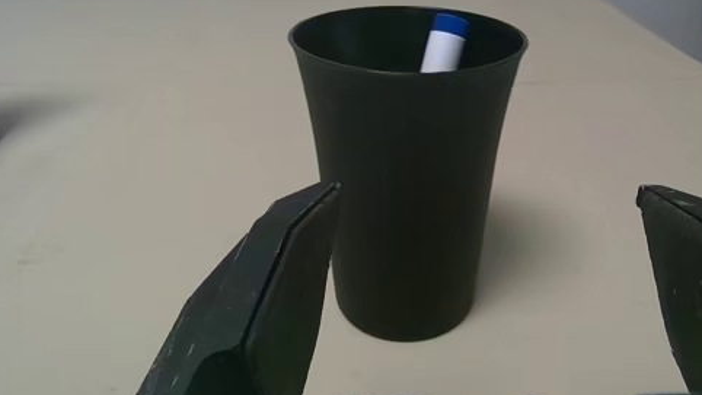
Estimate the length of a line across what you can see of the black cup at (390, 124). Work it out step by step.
True size ≈ 13.5 cm
Edges: (349, 319), (415, 8)
Size in pixels = √((415 − 349)² + (319 − 8)²) = 318 px
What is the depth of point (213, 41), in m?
0.586
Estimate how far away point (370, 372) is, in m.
0.219
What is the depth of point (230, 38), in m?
0.599
